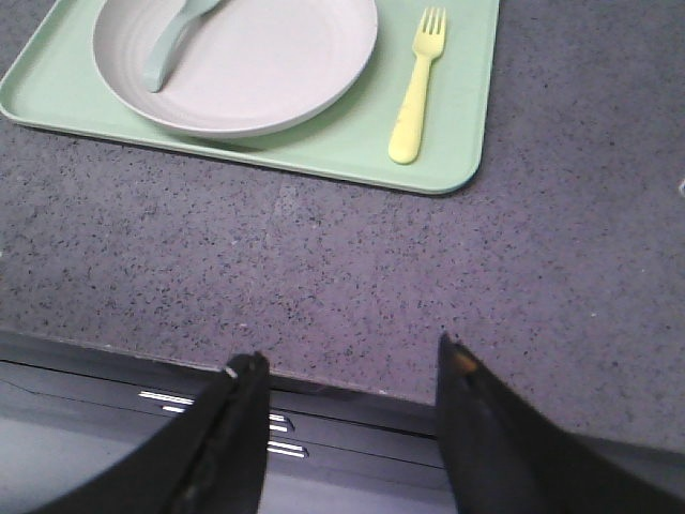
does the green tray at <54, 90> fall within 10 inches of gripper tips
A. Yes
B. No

B

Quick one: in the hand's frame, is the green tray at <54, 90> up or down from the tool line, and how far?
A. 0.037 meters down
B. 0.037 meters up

B

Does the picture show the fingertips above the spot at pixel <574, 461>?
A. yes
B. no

A

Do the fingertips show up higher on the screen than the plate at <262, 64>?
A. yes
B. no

B

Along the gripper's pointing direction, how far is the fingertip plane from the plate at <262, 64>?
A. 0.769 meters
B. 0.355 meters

B

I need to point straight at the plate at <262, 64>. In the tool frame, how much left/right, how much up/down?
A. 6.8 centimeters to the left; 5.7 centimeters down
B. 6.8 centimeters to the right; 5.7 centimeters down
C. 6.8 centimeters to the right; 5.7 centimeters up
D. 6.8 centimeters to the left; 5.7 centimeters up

D

